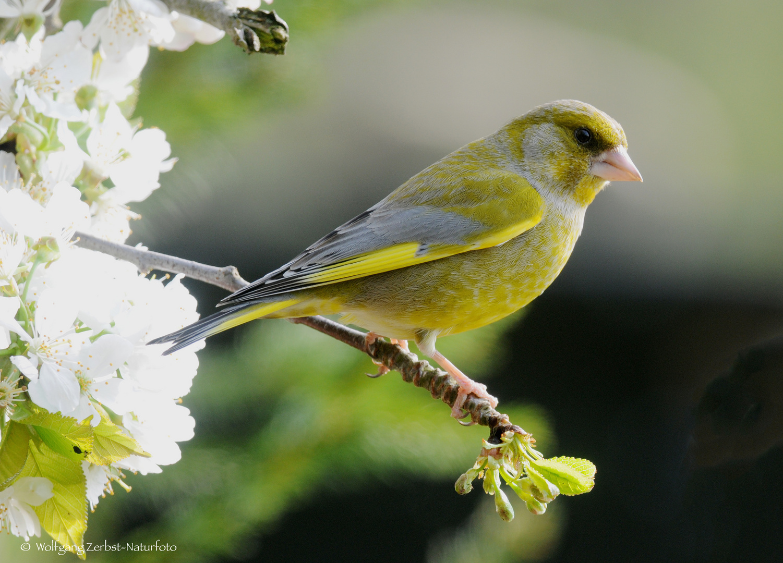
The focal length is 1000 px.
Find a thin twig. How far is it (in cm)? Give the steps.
Location: (323, 326)
Edges: (76, 232), (523, 432)
Apparent span = sqrt((523 - 76)^2 + (432 - 232)^2) = 490 px
Physical span: about 12.8 cm
Depth = focal length * physical span / apparent span = 1000 * 12.8 / 490 = 26.1 cm
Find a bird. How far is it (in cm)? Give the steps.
Location: (450, 241)
Edges: (168, 350), (626, 147)
Apparent span = sqrt((626 - 168)^2 + (350 - 147)^2) = 501 px
Physical span: about 14.5 cm
Depth = focal length * physical span / apparent span = 1000 * 14.5 / 501 = 28.9 cm
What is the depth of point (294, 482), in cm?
33.1
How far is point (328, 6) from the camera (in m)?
0.327
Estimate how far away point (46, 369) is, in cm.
20.0
